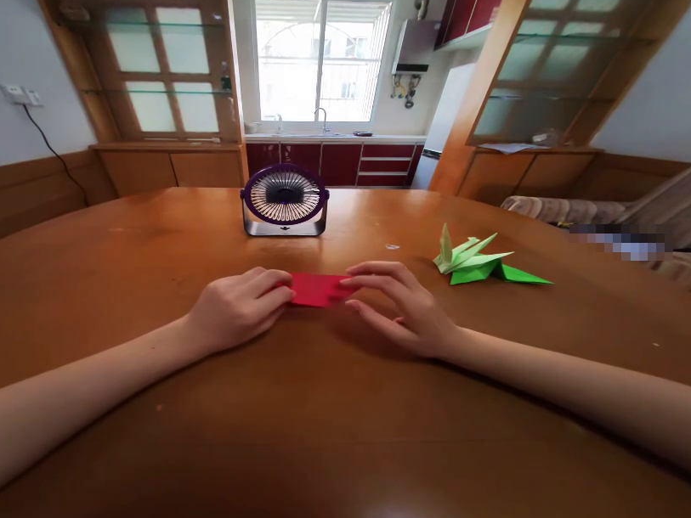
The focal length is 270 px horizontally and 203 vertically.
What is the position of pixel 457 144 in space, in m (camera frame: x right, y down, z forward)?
(0.731, -1.028, 1.923)

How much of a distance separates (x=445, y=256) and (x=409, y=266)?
0.057 meters

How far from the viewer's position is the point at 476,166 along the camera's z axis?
73.66 inches

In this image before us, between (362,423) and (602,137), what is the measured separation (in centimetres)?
270.7

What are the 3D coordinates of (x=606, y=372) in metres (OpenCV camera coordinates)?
(0.197, 0.116, 0.262)

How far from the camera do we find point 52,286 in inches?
11.97

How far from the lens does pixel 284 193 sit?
486 millimetres

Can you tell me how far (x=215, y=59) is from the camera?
4.301ft

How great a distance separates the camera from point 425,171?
9.054ft

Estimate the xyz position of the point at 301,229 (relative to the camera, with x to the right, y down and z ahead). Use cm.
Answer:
(-9.1, -8.0, 54.2)

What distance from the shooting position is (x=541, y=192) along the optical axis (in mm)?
2204

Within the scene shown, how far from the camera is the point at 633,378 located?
0.857 ft

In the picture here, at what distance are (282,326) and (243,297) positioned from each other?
0.362 feet

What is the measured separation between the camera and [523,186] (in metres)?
2.089

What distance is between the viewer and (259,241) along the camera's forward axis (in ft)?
1.623
